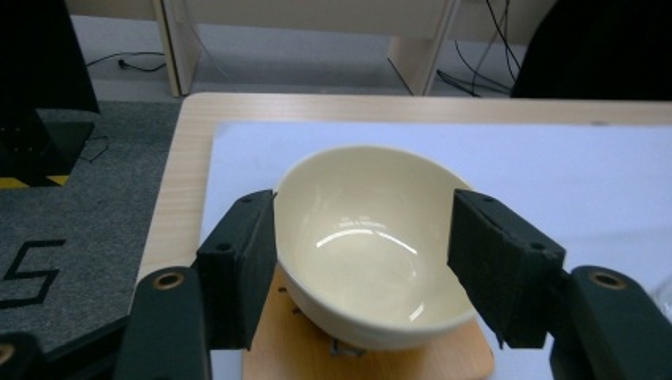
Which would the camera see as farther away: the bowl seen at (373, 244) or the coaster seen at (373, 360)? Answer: The bowl, by depth.
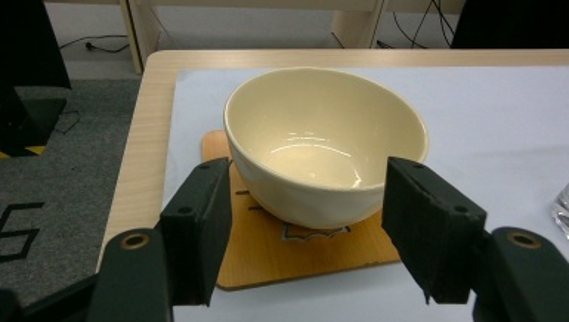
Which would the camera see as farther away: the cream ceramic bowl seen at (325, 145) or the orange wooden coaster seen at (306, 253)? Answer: The cream ceramic bowl, by depth.
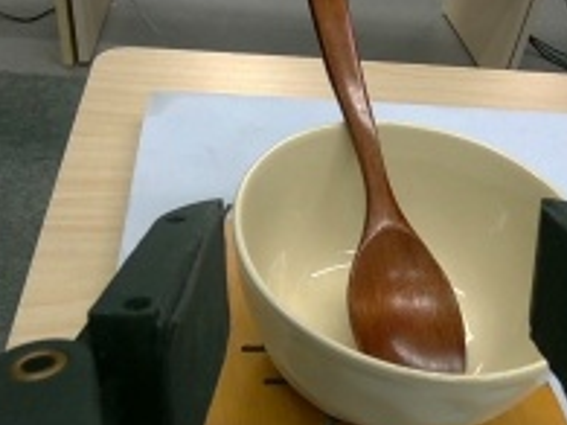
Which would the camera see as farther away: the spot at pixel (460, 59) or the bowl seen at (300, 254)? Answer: The spot at pixel (460, 59), by depth.
